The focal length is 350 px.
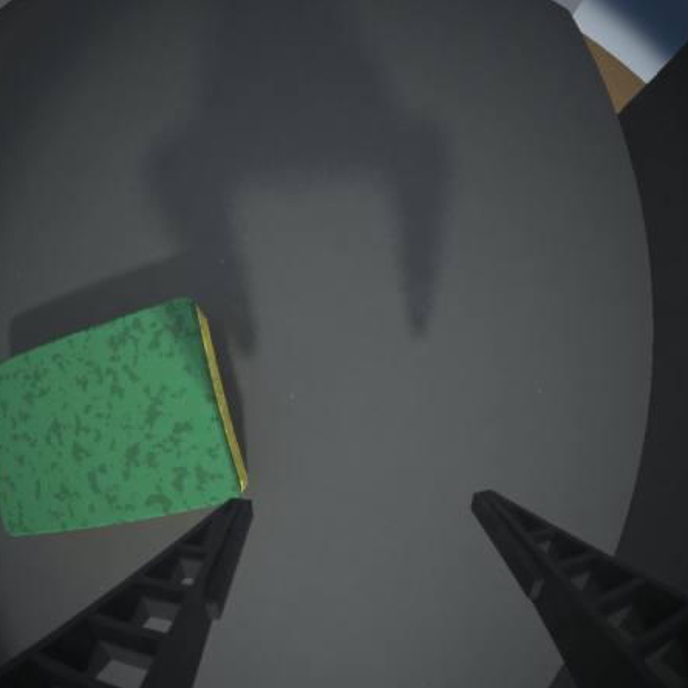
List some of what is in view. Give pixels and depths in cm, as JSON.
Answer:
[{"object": "sponge", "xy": [110, 424], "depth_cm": 9.4}]

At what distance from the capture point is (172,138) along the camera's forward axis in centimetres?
14.8

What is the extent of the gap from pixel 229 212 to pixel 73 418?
0.106 meters

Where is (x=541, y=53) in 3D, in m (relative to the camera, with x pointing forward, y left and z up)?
(0.243, -0.217, 0.311)

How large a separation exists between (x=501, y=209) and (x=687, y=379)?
1.289ft

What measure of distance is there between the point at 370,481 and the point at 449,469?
3.4 centimetres

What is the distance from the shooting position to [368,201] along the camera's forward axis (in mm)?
155

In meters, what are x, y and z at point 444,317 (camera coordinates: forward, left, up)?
(0.147, -0.043, 0.011)

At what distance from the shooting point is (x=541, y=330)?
15.5cm

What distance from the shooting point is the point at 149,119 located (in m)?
0.149

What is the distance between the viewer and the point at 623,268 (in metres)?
0.180

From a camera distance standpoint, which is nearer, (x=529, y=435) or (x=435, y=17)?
(x=529, y=435)

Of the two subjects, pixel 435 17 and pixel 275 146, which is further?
pixel 435 17

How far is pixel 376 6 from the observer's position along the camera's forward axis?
211 millimetres

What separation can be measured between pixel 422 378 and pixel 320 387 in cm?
4.2

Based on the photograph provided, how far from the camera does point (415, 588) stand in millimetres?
120

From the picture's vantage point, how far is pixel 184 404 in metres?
0.100

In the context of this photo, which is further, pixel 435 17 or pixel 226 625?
pixel 435 17
